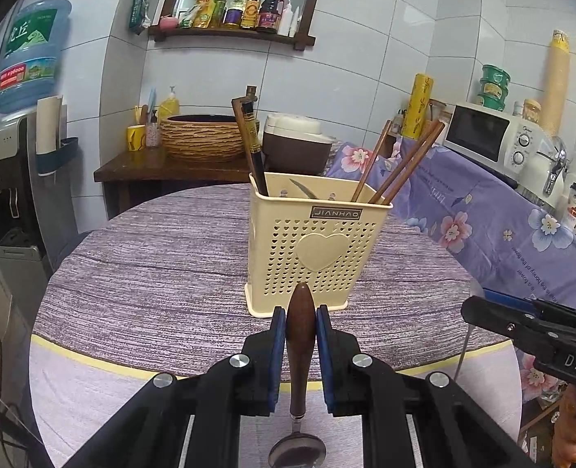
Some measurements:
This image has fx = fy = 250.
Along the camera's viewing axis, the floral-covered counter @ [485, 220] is 63.7 centimetres out.
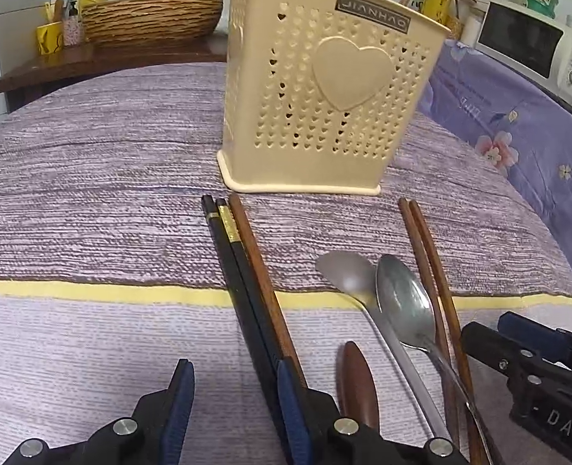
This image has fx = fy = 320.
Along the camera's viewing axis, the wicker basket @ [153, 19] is 57.6 centimetres out.
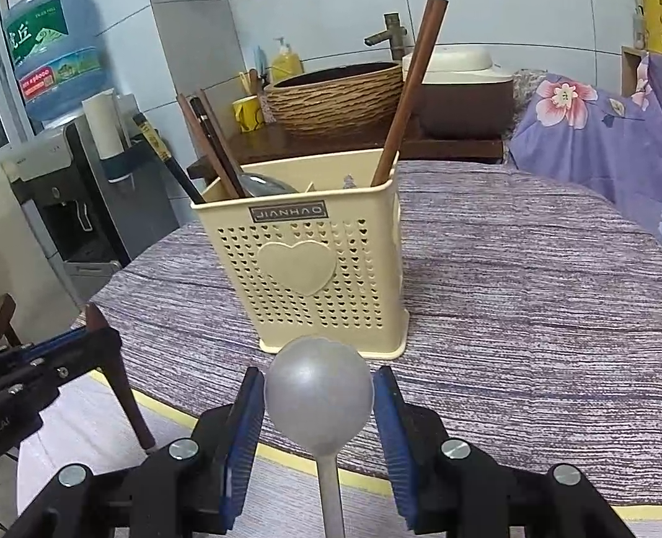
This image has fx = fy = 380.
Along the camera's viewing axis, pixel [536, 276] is 34.9 centimetres out.
